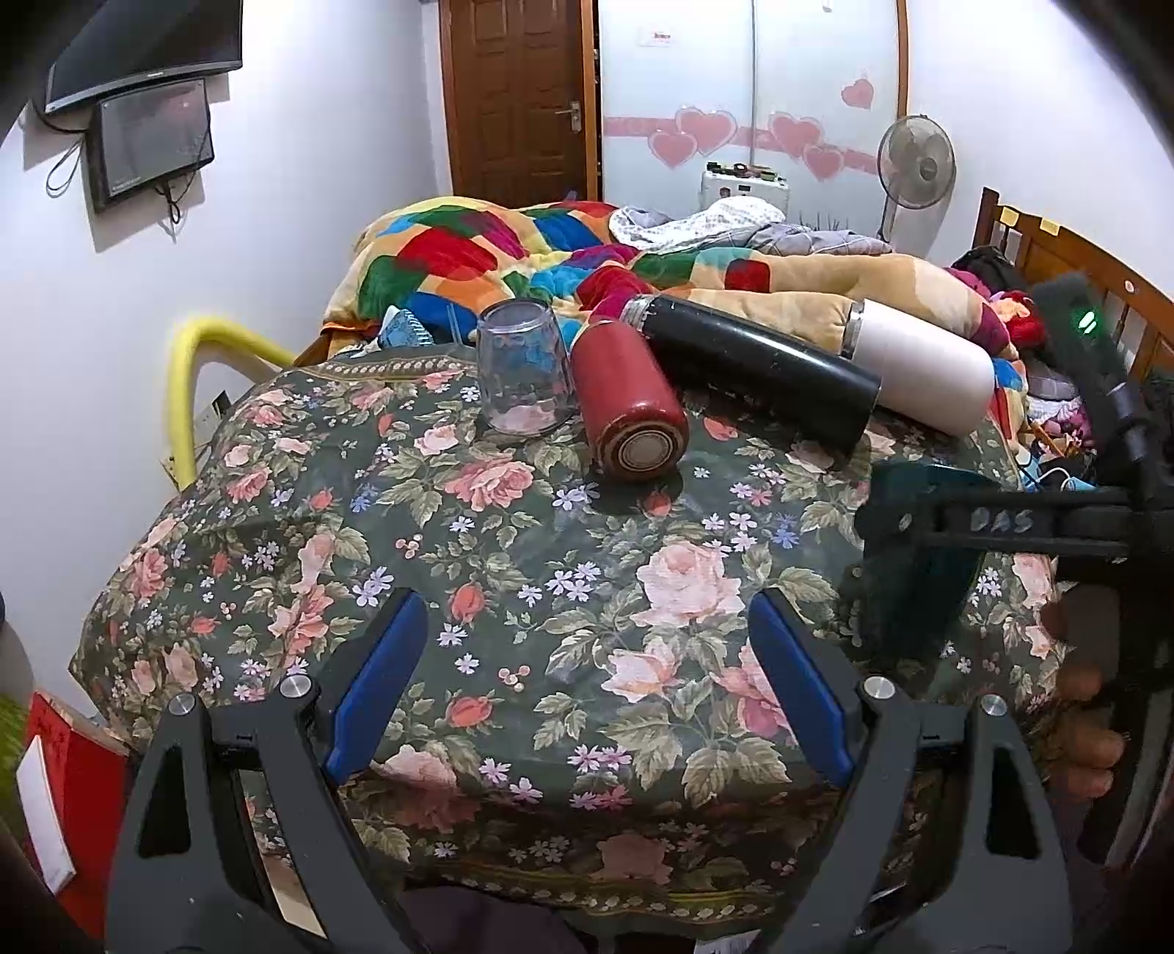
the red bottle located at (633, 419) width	5 cm
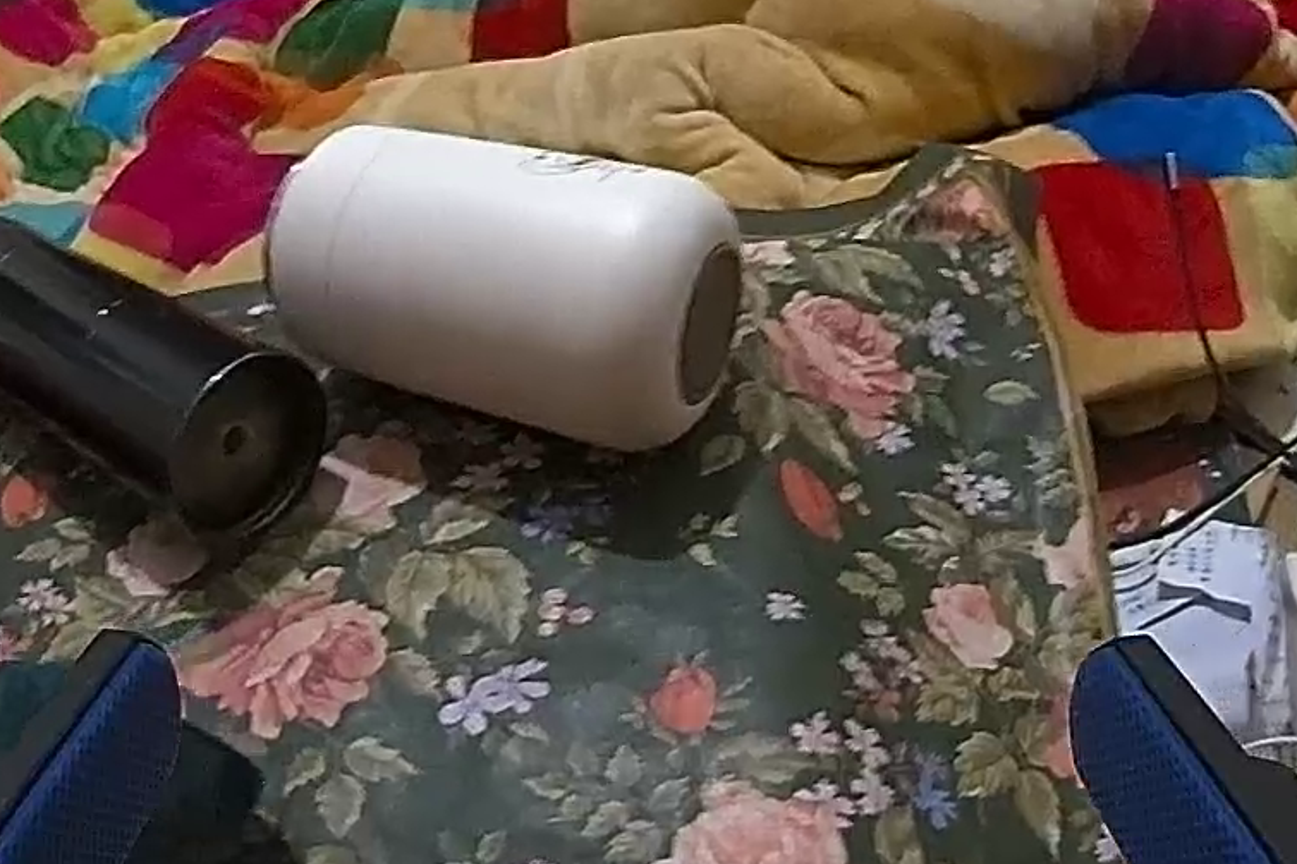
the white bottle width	8 cm
